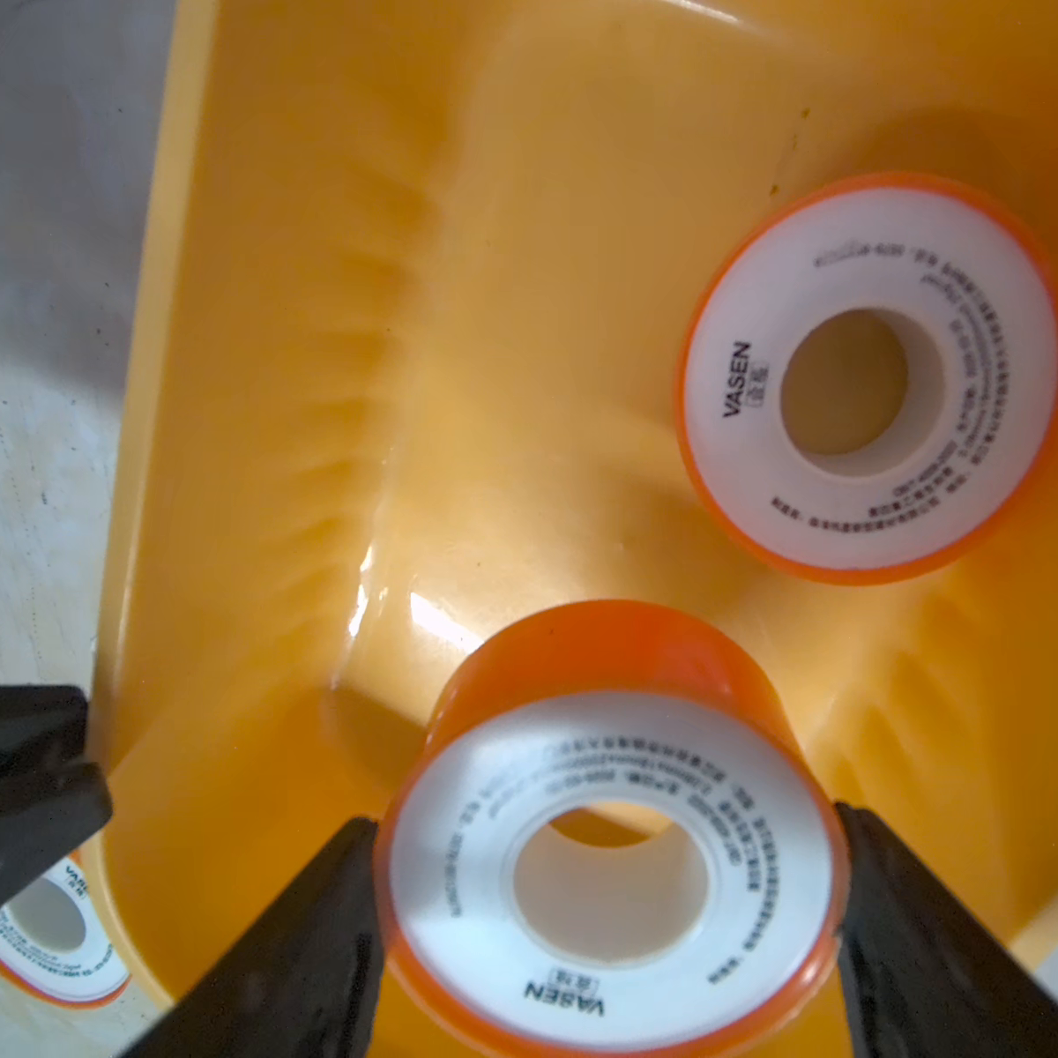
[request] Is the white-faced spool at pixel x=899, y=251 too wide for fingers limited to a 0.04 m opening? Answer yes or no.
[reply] Yes
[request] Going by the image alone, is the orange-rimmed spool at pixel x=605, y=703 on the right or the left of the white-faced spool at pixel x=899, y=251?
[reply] Left
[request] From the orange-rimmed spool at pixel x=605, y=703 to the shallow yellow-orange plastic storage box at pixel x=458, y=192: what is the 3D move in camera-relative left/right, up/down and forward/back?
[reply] 0.034 m to the left / 0.095 m up / 0.048 m forward
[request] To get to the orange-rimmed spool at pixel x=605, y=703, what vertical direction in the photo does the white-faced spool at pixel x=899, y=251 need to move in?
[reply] Down
